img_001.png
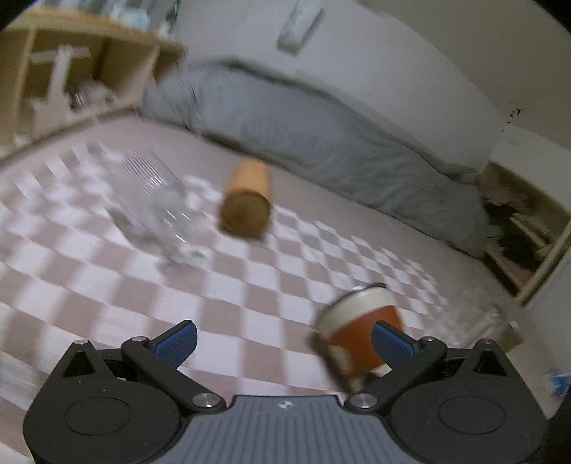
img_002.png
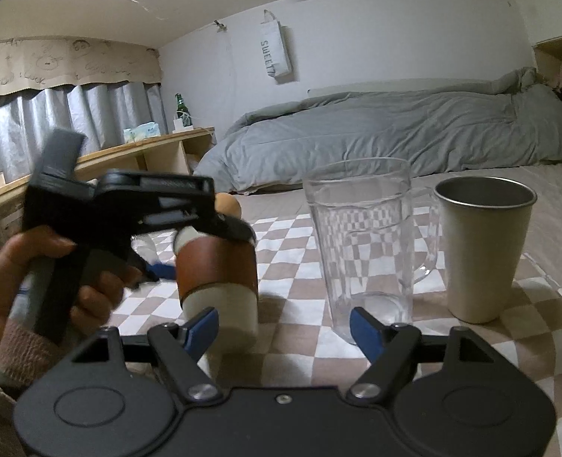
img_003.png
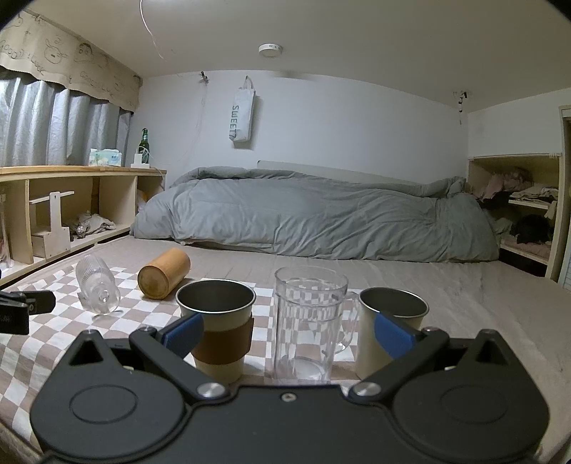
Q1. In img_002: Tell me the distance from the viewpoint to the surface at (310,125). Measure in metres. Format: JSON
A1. {"value_m": 1.089}

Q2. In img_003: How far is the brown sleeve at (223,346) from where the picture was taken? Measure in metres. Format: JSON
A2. {"value_m": 0.245}

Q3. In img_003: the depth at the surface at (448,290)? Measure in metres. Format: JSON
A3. {"value_m": 0.803}

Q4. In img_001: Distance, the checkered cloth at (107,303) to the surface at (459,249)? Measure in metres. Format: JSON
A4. {"value_m": 1.503}

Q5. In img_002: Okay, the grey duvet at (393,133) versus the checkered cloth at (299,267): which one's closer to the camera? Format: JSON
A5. {"value": "checkered cloth"}

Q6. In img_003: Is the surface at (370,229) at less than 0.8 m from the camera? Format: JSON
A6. {"value": false}

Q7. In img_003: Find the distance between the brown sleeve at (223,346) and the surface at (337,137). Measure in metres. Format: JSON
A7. {"value_m": 1.436}

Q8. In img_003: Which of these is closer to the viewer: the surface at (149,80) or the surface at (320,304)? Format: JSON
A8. {"value": "surface at (320,304)"}

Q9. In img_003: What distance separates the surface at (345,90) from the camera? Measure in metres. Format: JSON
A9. {"value_m": 1.364}

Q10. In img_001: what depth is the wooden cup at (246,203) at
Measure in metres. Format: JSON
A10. {"value_m": 0.323}

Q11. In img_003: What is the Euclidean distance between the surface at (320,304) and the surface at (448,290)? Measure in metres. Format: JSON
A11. {"value_m": 0.770}

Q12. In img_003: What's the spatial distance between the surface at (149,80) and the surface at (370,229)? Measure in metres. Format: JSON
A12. {"value_m": 1.642}

